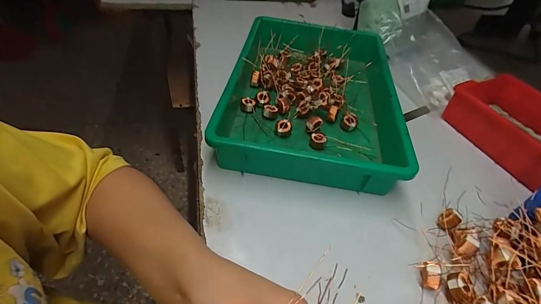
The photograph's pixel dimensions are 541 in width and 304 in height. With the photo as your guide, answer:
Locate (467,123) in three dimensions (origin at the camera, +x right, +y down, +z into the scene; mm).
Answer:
(305, -44, 465)

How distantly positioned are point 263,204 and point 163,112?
1403mm

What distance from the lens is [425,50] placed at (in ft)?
2.080

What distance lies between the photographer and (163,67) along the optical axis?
1303 mm

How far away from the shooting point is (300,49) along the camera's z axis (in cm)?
58.8

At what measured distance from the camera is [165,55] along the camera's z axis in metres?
1.204

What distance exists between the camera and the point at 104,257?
3.255 ft

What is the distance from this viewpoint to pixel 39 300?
22.4 centimetres

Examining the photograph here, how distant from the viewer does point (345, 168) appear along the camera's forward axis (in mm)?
339

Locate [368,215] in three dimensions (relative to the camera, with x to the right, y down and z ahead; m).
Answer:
(0.117, 0.076, 0.358)

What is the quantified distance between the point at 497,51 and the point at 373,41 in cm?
37.6

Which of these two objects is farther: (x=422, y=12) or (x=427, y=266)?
(x=422, y=12)

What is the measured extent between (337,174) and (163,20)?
946mm

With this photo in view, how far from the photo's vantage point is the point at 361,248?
33.3cm

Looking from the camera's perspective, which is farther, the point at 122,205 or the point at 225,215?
the point at 225,215

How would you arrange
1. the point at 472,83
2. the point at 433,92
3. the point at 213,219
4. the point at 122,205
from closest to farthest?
the point at 122,205 → the point at 213,219 → the point at 472,83 → the point at 433,92

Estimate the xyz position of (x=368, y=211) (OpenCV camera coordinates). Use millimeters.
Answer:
(118, 72, 362)

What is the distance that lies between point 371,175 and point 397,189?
8.8cm

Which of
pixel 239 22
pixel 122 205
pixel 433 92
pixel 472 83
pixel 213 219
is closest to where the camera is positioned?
pixel 122 205

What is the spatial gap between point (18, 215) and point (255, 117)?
0.297 metres

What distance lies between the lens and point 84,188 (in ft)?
0.951

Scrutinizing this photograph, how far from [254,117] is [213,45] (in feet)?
2.346

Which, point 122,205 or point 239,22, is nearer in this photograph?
point 122,205
